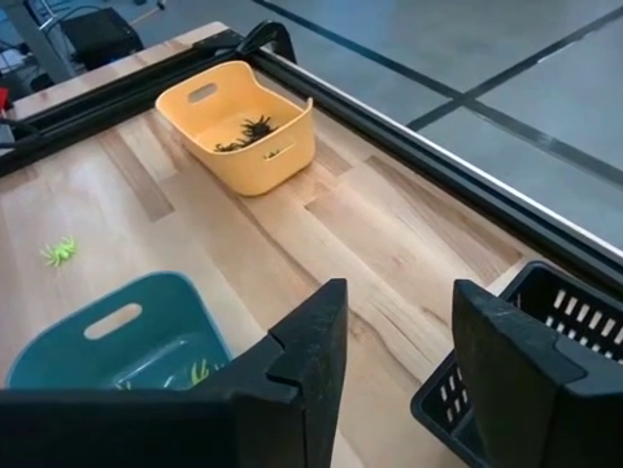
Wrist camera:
### Q: in the tool frame, how should the end effector translate to align with the orange bin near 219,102? Tell me briefly.
Just 0.171 metres left and 0.025 metres up.

### What lateral offset do the fingertips have to make up to be aligned with the lime green spider near 61,252? Tell me briefly.
0.280 metres left, roughly.

### how far do I still have to push forward to be even with the orange bin
Tell me briefly.
About 0.374 metres.

